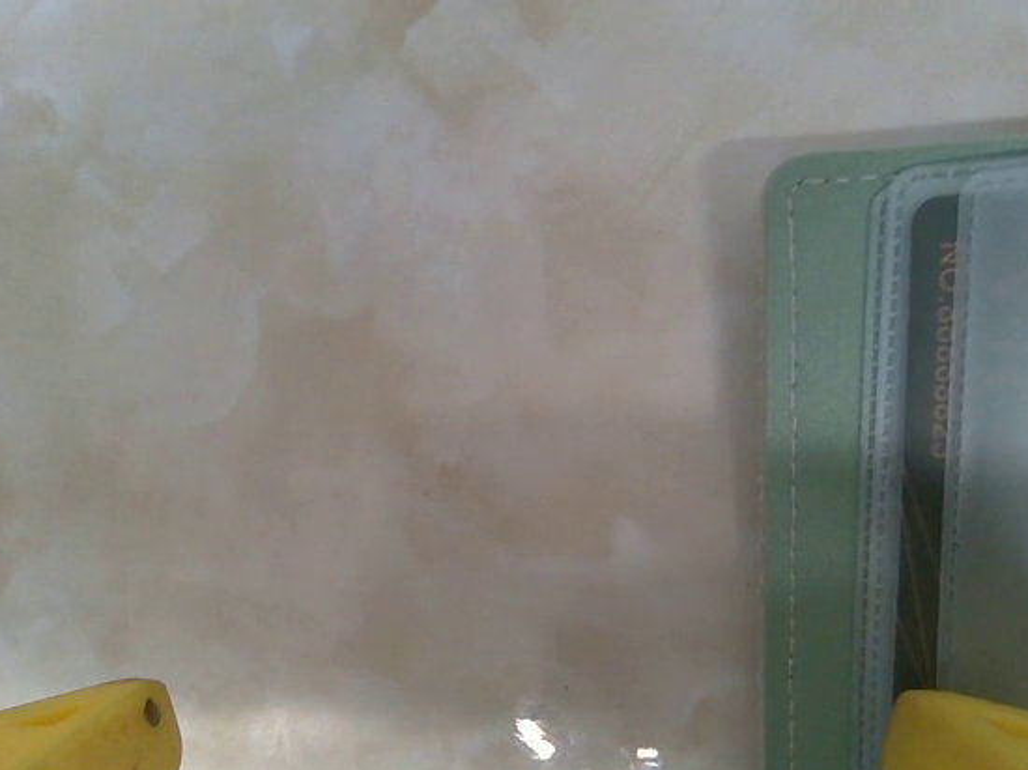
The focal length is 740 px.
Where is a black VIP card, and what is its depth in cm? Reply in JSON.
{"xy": [935, 223], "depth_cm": 8.6}
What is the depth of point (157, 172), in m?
0.119
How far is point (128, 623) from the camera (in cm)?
12.9
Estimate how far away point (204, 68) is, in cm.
11.5
